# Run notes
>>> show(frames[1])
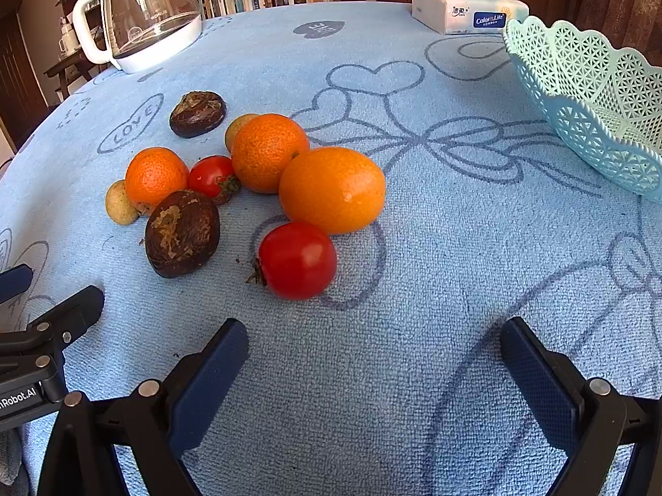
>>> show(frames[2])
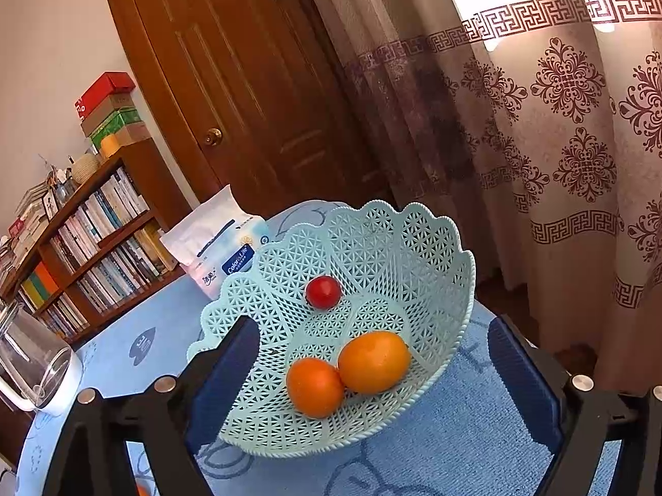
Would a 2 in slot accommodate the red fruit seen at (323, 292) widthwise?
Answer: Yes.
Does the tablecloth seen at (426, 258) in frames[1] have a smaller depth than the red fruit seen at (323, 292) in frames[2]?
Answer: Yes.
